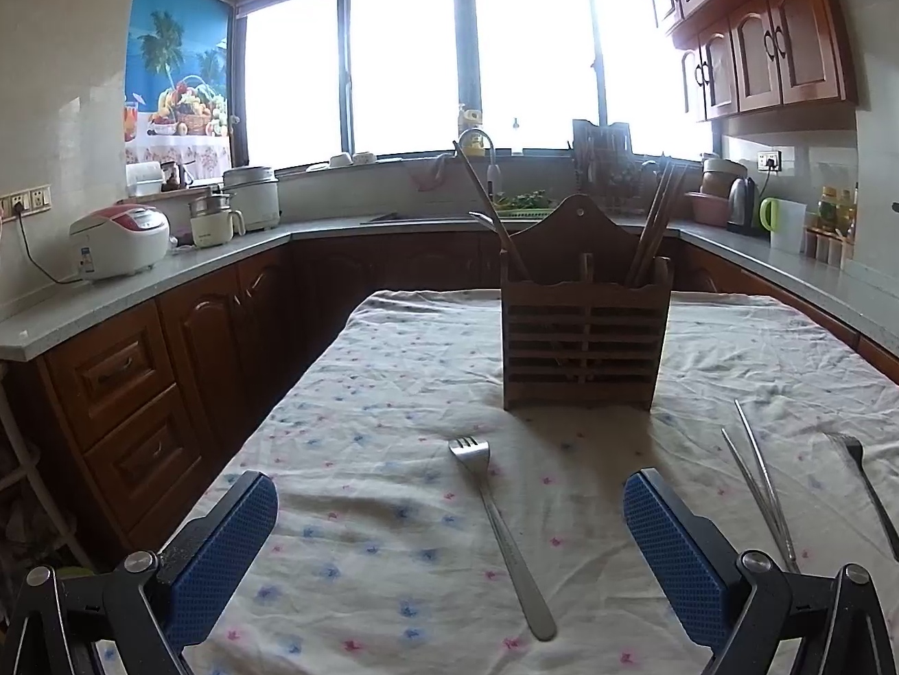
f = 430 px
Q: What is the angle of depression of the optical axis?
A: Roughly 21°
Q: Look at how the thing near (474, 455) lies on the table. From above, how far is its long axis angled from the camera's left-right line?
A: Roughly 75°
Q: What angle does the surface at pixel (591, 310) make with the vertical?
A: Roughly 1°
